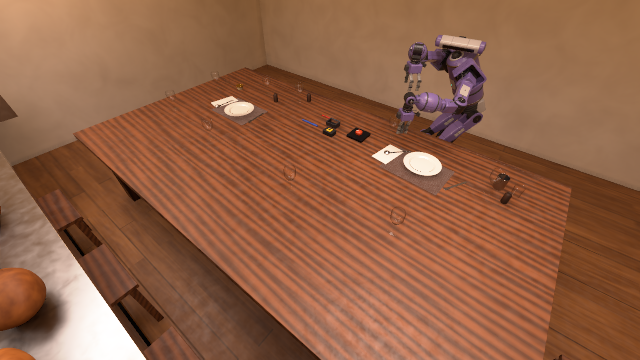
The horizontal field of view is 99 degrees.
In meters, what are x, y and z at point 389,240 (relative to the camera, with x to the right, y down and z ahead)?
(0.373, 0.325, 1.483)

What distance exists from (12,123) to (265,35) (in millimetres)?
3606

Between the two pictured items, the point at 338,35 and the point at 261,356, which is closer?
the point at 261,356

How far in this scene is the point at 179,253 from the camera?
2.26 meters

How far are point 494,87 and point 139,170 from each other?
3.59 metres

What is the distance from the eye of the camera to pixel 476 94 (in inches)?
87.90

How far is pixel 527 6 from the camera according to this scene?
261.4 cm

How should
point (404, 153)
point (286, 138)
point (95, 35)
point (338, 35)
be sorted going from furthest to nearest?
point (338, 35) > point (95, 35) > point (286, 138) > point (404, 153)

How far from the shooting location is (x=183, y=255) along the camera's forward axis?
2.25 m

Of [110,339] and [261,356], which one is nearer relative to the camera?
[110,339]

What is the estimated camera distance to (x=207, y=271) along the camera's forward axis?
2146 mm

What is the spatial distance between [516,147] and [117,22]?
4960 millimetres

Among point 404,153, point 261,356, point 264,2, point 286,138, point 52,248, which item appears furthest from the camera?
point 264,2

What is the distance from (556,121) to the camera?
2.95 metres

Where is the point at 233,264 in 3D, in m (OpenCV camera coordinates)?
(-0.430, 0.420, 1.372)

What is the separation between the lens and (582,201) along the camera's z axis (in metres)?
2.72

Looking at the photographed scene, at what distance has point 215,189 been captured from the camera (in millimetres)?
1754

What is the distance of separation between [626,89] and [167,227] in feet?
14.16

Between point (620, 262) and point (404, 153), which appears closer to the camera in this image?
point (404, 153)

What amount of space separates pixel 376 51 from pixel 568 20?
77.95 inches

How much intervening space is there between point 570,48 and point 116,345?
12.745ft

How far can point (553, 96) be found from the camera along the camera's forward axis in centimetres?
285.4

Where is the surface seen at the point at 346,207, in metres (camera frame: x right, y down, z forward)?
(0.159, 0.165, 1.652)
